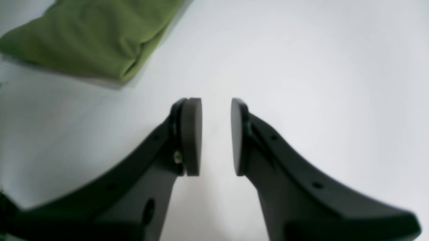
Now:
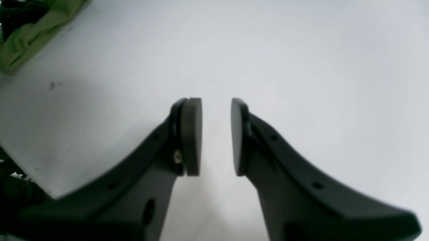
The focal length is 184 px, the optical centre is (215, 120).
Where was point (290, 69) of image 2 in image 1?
[232, 60]
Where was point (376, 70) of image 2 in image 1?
[308, 57]
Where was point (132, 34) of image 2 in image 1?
hidden
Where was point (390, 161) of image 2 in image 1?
[317, 137]
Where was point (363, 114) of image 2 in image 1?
[296, 97]
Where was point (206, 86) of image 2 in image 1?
[153, 79]
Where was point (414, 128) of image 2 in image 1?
[338, 106]
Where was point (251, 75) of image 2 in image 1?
[196, 67]
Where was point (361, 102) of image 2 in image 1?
[294, 86]
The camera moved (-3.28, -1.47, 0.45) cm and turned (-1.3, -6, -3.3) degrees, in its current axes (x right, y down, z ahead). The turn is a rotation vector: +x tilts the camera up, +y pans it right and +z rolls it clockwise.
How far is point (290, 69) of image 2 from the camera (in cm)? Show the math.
Match in image 1: (232, 60)
Lens distortion: small
Without the rotation = (232, 60) rotated by (1.3, 6, 3.3) degrees = (256, 56)
Parallax in x = 256 − 290 = -34 px
Pixels from centre = 256 − 215 = 41 px
Depth = (focal length × move right − pixels from centre × move ahead) / parallax = (184 × (-3.28) − 41 × 0.45) / (-34) = (-603.52 − 18.45) / (-34) = -621.97 / (-34) = 18.3 cm
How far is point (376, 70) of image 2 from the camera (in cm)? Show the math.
Match in image 1: (308, 57)
Lens distortion: small
Without the rotation = (308, 57) rotated by (1.3, 6, 3.3) degrees = (338, 55)
Parallax in x = 338 − 376 = -38 px
Pixels from centre = 338 − 215 = 123 px
Depth = (focal length × move right − pixels from centre × move ahead) / parallax = (184 × (-3.28) − 123 × 0.45) / (-38) = (-603.52 − 55.35) / (-38) = -658.87 / (-38) = 17.3 cm
